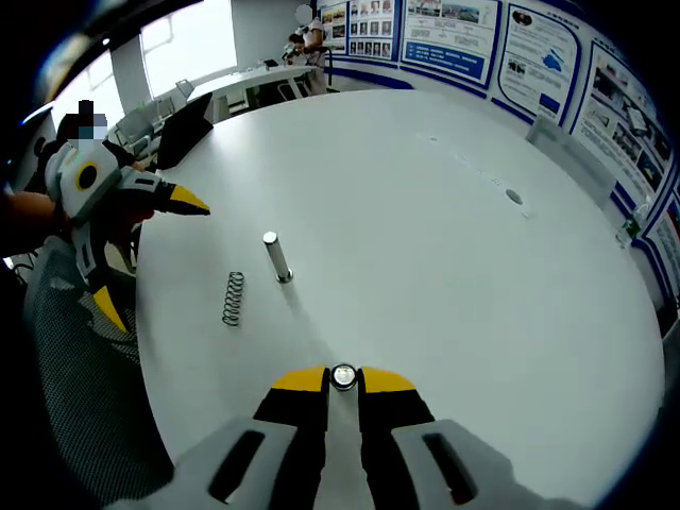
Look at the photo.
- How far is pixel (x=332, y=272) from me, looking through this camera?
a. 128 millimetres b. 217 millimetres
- b.
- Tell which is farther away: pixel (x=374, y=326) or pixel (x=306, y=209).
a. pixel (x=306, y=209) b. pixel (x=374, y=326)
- a.
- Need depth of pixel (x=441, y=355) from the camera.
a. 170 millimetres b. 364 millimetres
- a.
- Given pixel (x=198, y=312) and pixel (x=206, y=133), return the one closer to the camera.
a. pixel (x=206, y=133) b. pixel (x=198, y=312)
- b.
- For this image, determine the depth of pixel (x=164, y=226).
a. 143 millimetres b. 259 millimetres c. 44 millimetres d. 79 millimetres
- b.
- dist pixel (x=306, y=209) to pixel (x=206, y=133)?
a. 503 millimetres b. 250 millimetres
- a.
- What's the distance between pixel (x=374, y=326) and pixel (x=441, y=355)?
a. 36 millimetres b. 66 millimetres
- b.
